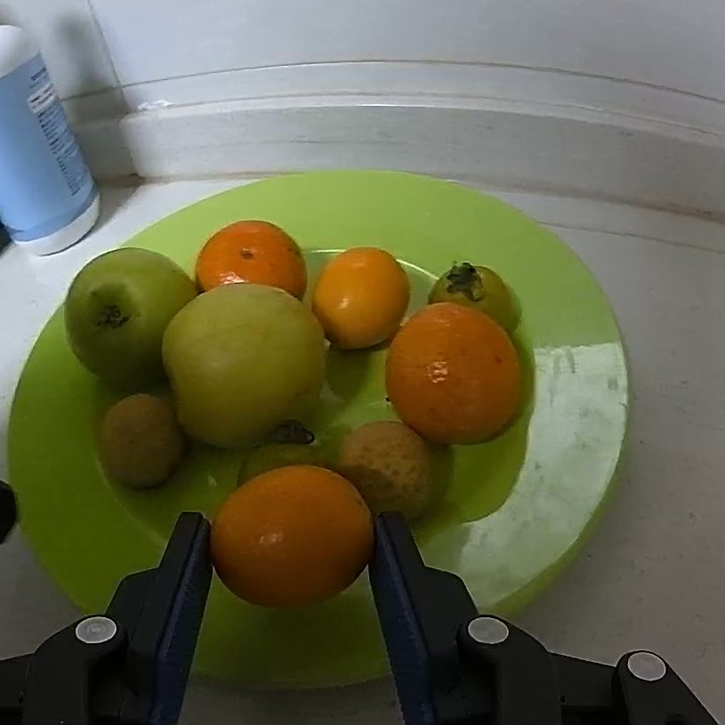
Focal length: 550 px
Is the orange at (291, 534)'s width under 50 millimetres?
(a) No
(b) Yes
(b) Yes
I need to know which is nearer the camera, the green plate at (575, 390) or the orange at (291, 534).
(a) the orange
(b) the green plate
(a) the orange
